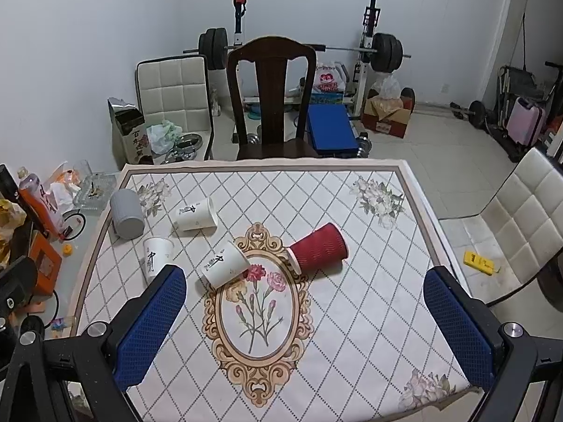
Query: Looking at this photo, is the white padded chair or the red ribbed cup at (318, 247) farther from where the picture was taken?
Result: white padded chair
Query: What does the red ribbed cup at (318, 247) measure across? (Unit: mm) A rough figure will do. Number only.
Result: 107
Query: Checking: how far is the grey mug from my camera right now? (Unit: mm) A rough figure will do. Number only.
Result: 601
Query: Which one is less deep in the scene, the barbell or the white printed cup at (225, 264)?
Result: white printed cup
